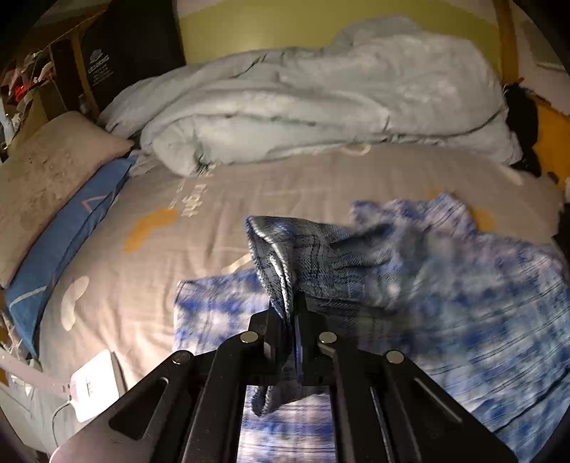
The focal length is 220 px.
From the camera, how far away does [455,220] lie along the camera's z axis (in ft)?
0.793

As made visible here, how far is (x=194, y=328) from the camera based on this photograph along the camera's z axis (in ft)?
0.715

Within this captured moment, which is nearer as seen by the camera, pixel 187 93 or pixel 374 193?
pixel 374 193

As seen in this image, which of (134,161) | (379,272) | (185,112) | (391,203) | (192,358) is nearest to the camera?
(192,358)

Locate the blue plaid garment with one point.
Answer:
(445,285)

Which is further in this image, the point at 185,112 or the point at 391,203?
the point at 185,112

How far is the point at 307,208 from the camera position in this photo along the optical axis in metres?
0.351

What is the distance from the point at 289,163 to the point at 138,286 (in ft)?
1.227

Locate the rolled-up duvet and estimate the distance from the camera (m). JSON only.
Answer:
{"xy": [321, 107], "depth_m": 0.395}

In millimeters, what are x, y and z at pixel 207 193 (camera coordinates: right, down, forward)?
(-159, -93, 430)

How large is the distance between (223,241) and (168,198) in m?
0.226

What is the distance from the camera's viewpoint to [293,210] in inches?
13.95

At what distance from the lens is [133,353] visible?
0.668 feet

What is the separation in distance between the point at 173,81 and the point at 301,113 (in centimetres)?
40.6

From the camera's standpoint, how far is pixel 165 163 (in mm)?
486

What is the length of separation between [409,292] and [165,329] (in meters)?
0.276

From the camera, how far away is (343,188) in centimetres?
36.6

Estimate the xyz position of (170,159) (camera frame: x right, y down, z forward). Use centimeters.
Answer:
(-28.4, -19.8, 47.3)

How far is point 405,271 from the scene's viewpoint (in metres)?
0.176

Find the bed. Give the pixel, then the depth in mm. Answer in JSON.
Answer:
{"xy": [285, 199], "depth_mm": 377}
